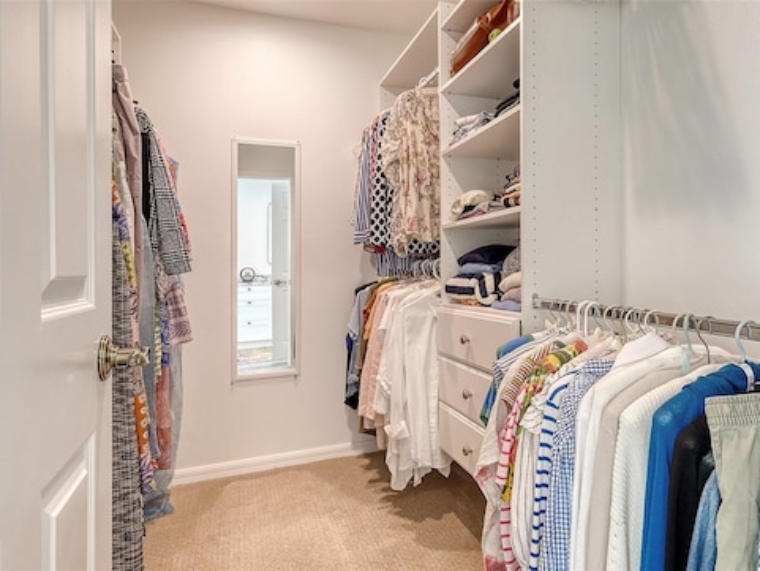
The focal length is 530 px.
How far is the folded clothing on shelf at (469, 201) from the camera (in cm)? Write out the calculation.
Edges: (449, 207), (493, 197)
Real size ≈ 17.0 cm
Size in the image = √((493 - 449)² + (207 - 197)²) = 45 px
Depth = focal length × real size / size in the image = 530 × 17.0 / 45 = 200.2 cm
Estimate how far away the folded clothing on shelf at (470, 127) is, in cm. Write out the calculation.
Edges: (449, 143), (494, 115)
Real size ≈ 20.4 cm
Size in the image = √((494 - 449)² + (143 - 115)²) = 53 px
Depth = focal length × real size / size in the image = 530 × 20.4 / 53 = 204.0 cm
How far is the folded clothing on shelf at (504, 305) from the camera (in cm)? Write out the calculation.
Edges: (491, 304), (521, 308)
Real size ≈ 9.7 cm
Size in the image = √((521 - 491)² + (308 - 304)²) = 30 px
Depth = focal length × real size / size in the image = 530 × 9.7 / 30 = 171.4 cm
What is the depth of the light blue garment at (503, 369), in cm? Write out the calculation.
Edges: (550, 331), (479, 418)
Real size ≈ 29.4 cm
Size in the image = √((550 - 479)² + (418 - 331)²) = 112 px
Depth = focal length × real size / size in the image = 530 × 29.4 / 112 = 139.1 cm
